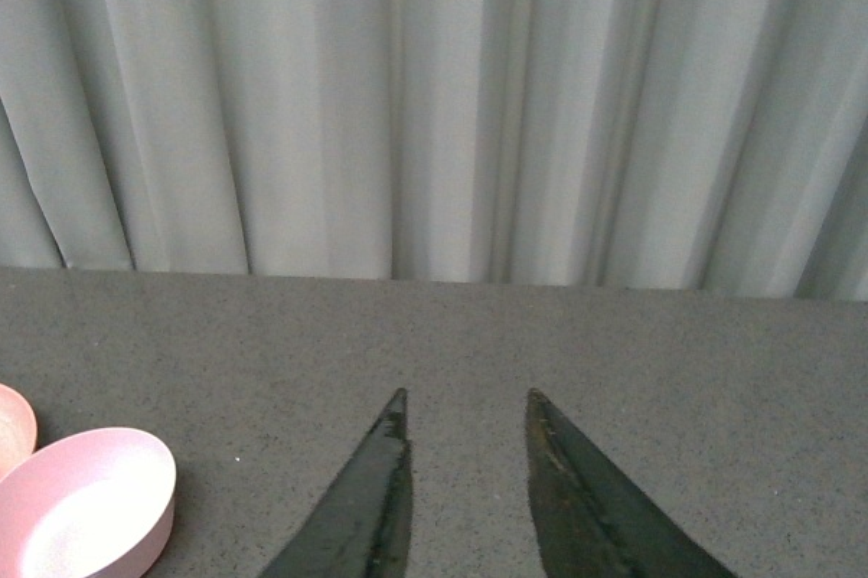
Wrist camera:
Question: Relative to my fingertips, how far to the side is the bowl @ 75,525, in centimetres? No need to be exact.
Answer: left: 24 cm

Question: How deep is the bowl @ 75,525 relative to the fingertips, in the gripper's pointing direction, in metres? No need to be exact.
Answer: 0.18 m

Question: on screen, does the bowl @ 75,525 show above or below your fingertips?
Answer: below

